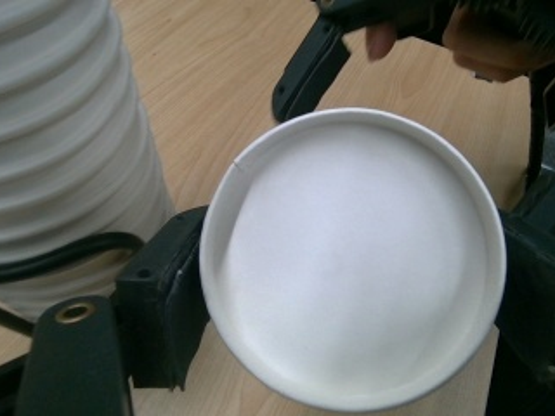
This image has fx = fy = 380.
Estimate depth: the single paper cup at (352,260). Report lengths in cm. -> 7.6 cm.
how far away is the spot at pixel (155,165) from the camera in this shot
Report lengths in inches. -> 6.4 in.
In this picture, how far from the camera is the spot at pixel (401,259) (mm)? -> 74 mm.
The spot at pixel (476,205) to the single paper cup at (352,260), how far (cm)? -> 2.7 cm.
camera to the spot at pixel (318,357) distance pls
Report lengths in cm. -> 7.4 cm.
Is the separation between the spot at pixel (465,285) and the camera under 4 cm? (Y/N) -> N.
